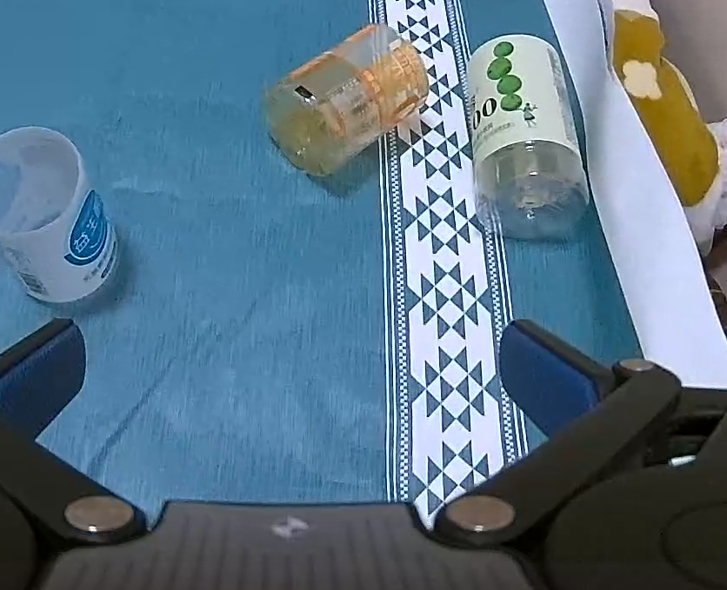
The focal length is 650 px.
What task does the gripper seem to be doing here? Picking up empty containers
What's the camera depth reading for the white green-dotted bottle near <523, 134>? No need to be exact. About 33 centimeters
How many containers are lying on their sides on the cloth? Two
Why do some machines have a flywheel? A flywheel stores rotational energy and helps keep the machine's speed steady.
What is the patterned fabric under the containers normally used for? Covering a table
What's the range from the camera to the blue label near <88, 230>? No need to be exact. About 27 centimeters
